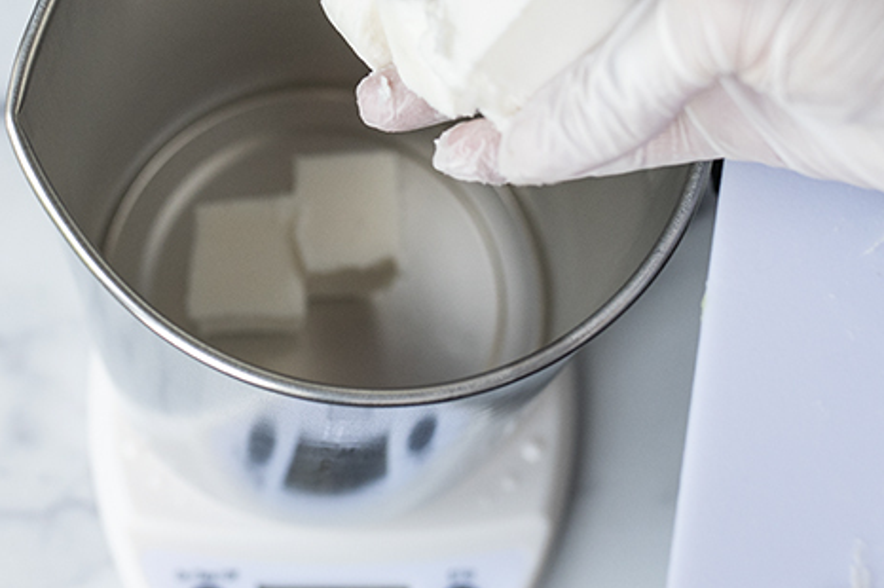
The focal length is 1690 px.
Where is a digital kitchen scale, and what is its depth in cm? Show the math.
Pixel: (329, 579)
Opposite edges: (124, 583), (541, 568)
Size in the image = √((541 - 124)² + (583 - 568)²) = 417 px
Real size ≈ 12.1 cm
Distance from the camera = focal length × real size / size in the image = 1690 × 12.1 / 417 = 49.0 cm
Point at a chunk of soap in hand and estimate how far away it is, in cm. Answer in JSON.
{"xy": [480, 10], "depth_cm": 39.4}
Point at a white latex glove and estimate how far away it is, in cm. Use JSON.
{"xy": [782, 6], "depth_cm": 37.1}
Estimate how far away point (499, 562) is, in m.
0.49
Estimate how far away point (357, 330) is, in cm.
54.2
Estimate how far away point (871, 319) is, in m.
0.39
